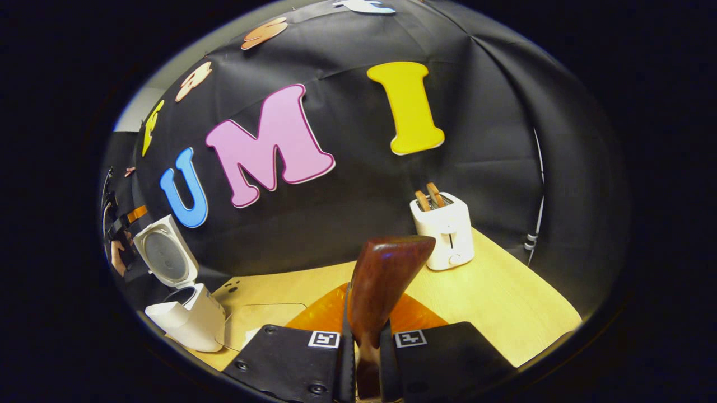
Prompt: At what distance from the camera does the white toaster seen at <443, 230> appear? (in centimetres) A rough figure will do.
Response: 35

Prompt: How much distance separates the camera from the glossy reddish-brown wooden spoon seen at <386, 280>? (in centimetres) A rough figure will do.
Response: 6

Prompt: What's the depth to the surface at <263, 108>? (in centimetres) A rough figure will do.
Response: 37

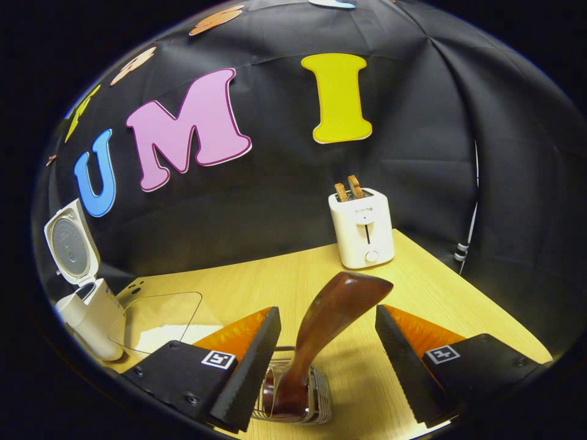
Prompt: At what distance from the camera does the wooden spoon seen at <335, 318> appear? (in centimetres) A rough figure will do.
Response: 8

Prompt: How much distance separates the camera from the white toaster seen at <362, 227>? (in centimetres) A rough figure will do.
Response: 37

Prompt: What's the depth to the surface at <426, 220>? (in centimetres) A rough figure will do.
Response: 49

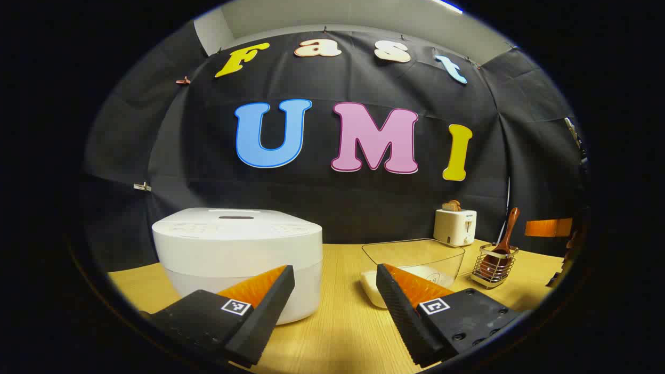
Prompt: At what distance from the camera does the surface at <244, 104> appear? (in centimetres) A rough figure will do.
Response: 58

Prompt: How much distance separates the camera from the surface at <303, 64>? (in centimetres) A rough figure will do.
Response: 59

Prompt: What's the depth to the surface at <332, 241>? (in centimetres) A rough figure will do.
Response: 68

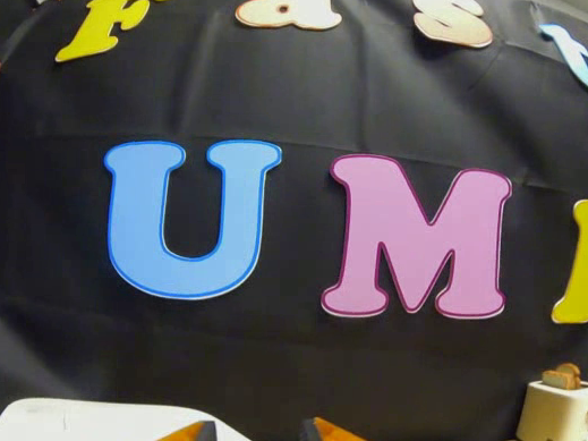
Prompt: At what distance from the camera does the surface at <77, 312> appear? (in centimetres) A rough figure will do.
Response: 58

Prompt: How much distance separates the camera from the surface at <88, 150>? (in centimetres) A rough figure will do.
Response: 62

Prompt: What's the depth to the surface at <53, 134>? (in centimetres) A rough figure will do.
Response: 63

